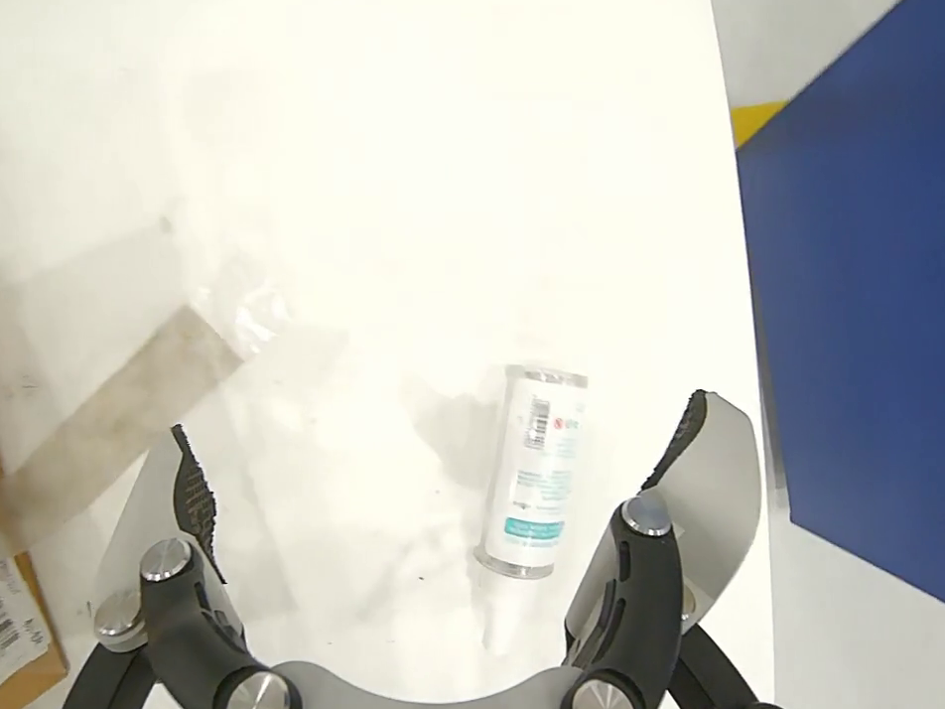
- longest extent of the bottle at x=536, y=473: 3.7 in.
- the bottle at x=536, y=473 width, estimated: 1.4 in.
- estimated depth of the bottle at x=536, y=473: 8.2 in.
